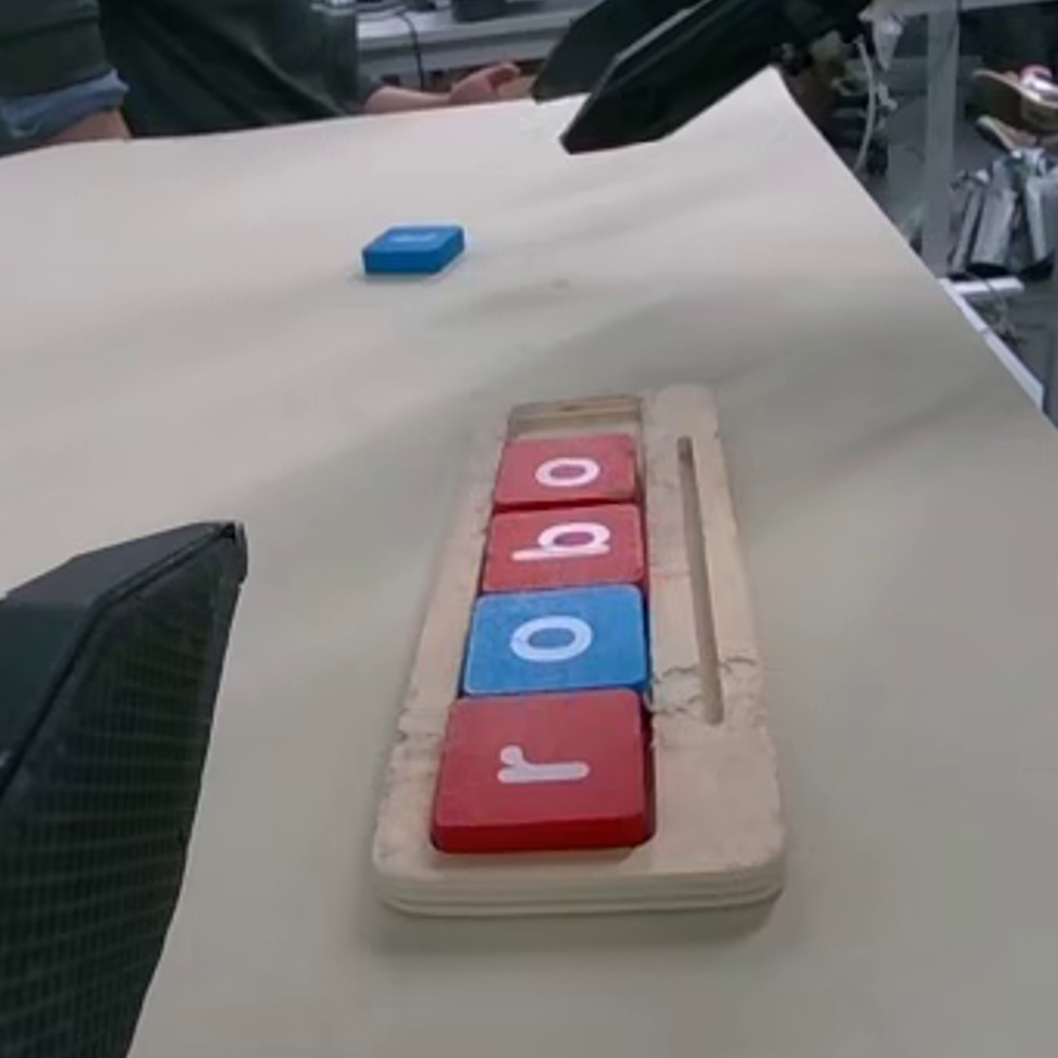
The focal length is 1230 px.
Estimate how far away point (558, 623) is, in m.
0.216
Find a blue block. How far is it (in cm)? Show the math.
Pixel: (539, 641)
Endpoints: (470, 643), (643, 639)
Size in pixels = √((643 − 470)² + (643 − 639)²) = 173 px
Real size ≈ 3.0 cm
Depth = focal length × real size / size in pixels = 1230 × 3.0 / 173 = 21.3 cm
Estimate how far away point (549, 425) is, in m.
0.309
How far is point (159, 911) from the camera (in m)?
0.082
